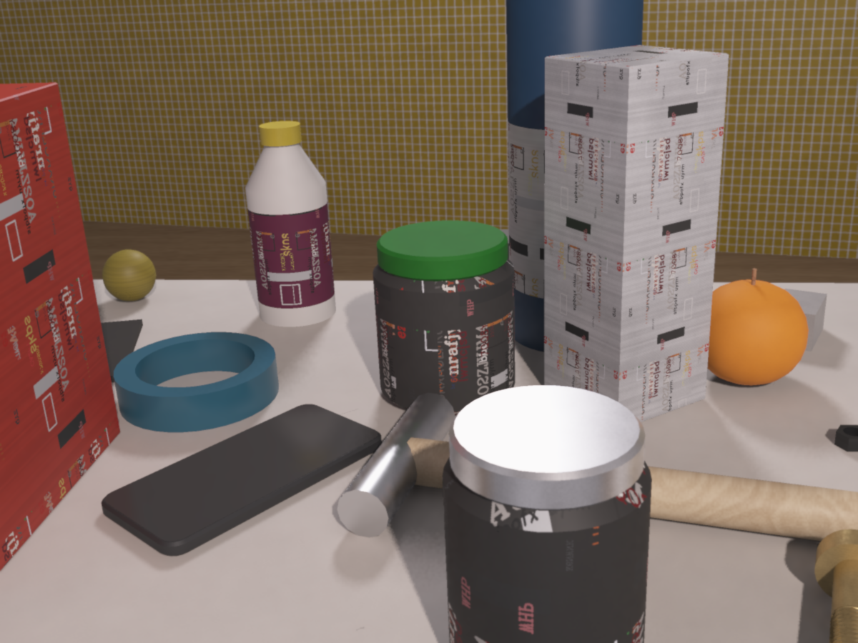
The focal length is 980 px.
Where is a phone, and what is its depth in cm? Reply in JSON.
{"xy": [238, 478], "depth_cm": 52.2}
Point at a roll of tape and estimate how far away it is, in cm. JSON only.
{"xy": [196, 400], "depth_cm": 58.5}
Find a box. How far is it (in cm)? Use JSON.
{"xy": [632, 221], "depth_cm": 52.6}
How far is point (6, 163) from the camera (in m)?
0.469
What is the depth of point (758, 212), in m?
3.469
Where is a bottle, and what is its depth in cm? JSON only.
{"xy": [289, 231], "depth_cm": 71.8}
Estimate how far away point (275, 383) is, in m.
0.632
